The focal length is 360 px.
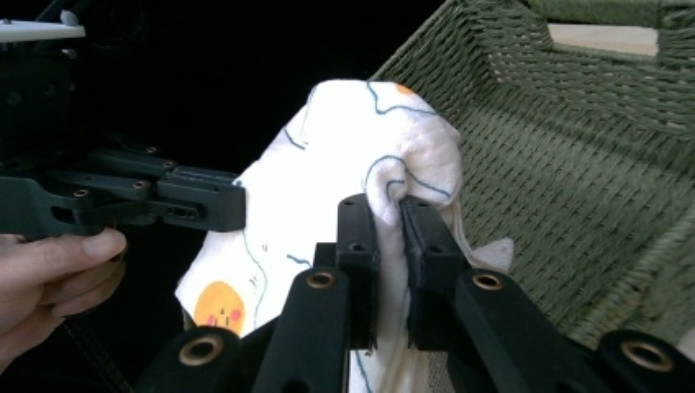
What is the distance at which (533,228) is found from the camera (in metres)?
0.286

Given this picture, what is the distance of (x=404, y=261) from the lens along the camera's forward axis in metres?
0.092

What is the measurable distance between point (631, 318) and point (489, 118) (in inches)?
10.60

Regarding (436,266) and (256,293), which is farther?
(256,293)

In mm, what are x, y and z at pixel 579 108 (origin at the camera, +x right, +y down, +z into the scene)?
(212, -80, 322)

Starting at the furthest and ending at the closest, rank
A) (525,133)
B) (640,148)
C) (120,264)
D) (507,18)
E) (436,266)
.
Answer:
(525,133) > (507,18) > (640,148) > (120,264) > (436,266)

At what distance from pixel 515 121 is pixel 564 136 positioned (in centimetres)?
5.2

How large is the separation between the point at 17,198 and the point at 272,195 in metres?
0.110

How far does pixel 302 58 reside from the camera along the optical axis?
0.877 meters

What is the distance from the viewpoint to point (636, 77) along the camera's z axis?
9.95 inches

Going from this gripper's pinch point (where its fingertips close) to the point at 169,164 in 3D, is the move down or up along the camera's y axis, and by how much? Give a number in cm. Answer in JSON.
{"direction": "up", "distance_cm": 2.3}

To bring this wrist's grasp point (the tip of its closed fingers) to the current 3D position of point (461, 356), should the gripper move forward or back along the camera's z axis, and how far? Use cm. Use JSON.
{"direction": "back", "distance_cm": 4.3}

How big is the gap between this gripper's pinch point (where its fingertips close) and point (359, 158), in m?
0.020

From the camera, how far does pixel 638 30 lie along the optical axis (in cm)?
32.9

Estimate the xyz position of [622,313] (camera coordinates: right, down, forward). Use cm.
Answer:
(10.8, 4.6, 13.8)

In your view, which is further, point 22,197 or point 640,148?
point 640,148

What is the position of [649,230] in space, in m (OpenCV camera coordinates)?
(0.205, 0.023, 0.240)

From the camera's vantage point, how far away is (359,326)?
0.077 metres

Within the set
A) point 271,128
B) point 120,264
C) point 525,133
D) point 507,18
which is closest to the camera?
point 120,264

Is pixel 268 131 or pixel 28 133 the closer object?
pixel 28 133

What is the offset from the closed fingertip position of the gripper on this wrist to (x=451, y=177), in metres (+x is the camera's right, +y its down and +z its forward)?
(0.024, -0.012, -0.001)

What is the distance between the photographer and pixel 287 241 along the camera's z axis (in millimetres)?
148

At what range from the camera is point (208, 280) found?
0.608ft

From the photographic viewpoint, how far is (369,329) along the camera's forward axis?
0.256 feet

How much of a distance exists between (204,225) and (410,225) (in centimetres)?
11.9

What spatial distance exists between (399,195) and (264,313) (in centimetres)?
9.2

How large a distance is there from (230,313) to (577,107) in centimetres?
33.6
